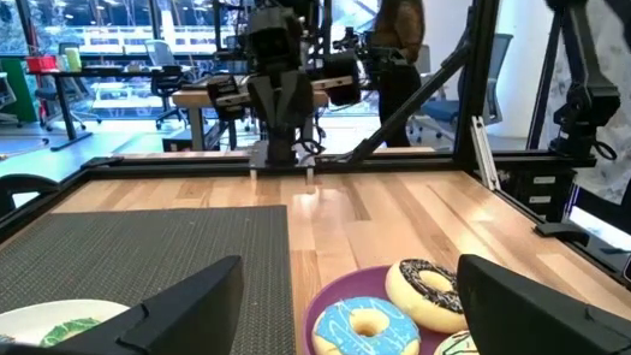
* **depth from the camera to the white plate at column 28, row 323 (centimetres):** 32.5
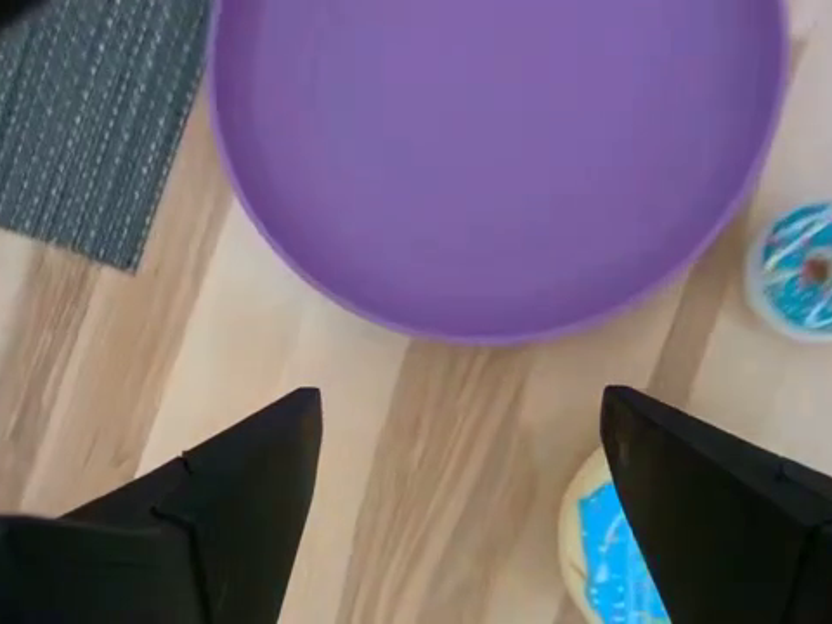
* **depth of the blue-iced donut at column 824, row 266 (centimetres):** 19.0
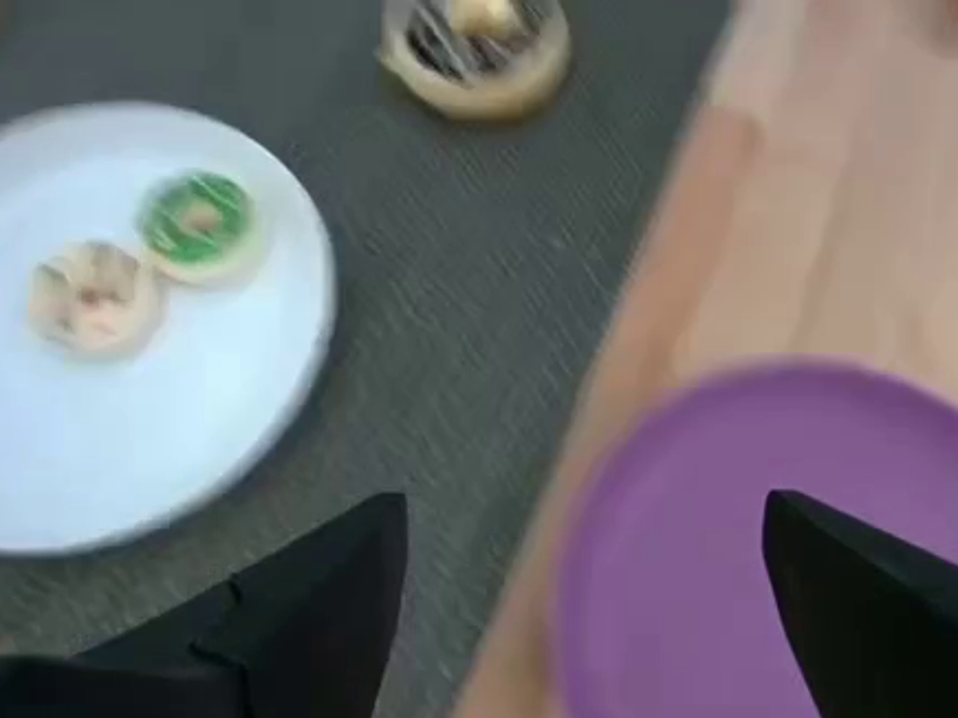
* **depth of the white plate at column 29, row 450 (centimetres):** 27.6
